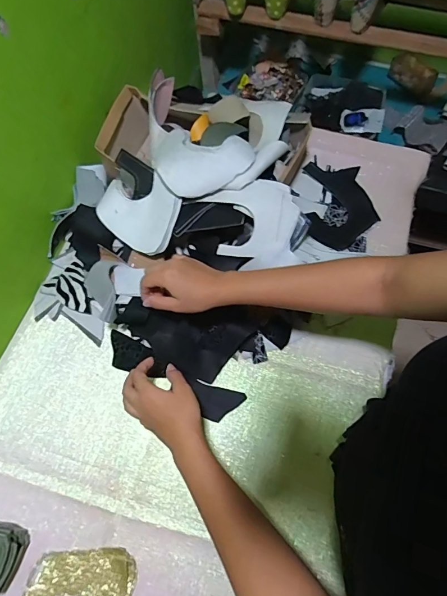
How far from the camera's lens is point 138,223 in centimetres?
58.9

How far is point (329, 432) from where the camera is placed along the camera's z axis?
0.554 meters

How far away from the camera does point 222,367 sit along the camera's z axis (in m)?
0.595

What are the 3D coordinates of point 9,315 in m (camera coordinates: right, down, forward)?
(-0.354, 0.028, 0.643)

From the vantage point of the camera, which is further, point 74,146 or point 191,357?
point 74,146

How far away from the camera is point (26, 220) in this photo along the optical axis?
24.22 inches

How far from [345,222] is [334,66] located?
0.667 meters

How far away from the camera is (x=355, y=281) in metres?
0.421

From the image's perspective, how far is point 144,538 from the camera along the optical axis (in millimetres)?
517

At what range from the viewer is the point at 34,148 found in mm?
590

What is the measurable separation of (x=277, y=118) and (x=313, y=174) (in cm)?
12.7

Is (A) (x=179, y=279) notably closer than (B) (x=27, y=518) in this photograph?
Yes

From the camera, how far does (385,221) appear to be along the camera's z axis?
2.260 ft

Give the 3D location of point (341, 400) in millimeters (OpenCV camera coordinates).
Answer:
(186, 159, 573)

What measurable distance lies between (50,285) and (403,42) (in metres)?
0.840

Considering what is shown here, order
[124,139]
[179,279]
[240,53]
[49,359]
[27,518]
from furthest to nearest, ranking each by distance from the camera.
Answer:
[240,53]
[124,139]
[49,359]
[27,518]
[179,279]

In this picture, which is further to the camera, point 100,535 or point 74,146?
point 74,146

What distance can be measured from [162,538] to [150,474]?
0.266 ft

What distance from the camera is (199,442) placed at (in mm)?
419

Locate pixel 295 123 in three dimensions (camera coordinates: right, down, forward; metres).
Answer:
(0.132, -0.315, 0.657)

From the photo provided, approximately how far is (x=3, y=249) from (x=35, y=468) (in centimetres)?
32.8

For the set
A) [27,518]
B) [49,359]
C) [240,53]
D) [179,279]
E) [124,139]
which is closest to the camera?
[179,279]

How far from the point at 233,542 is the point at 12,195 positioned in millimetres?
544
